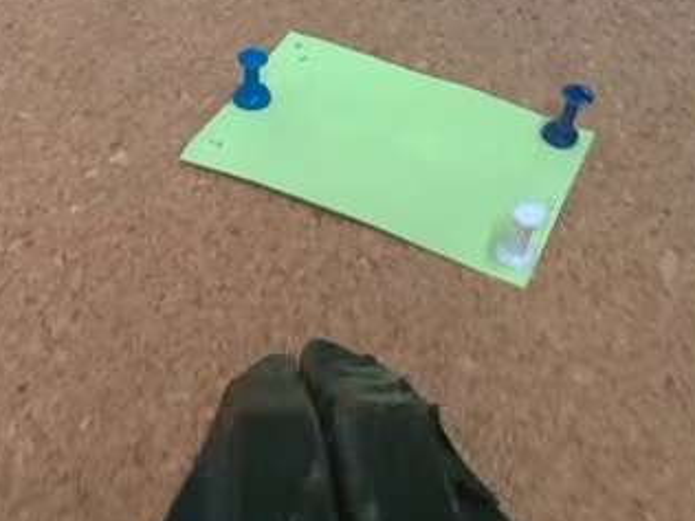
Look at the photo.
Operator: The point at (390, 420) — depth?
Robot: 7.6 centimetres
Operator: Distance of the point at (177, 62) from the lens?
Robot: 20.4 centimetres
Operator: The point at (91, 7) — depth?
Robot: 21.9 centimetres
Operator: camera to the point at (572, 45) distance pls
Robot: 21.8 centimetres
